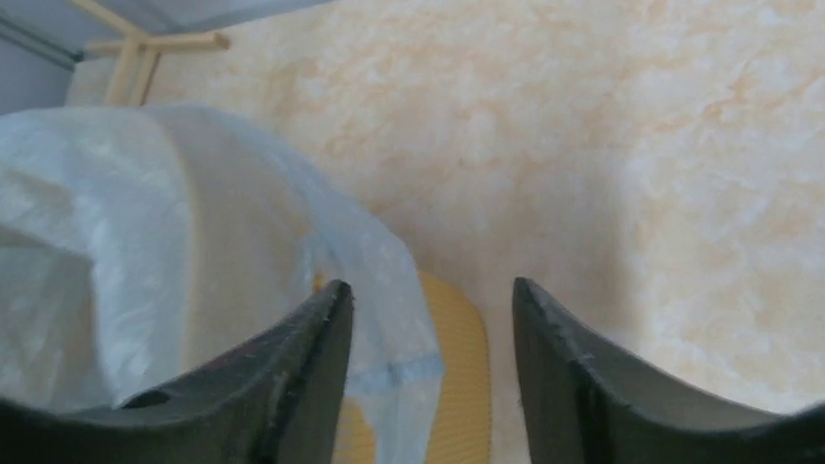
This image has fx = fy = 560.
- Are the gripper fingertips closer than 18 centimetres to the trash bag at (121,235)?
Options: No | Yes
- Yes
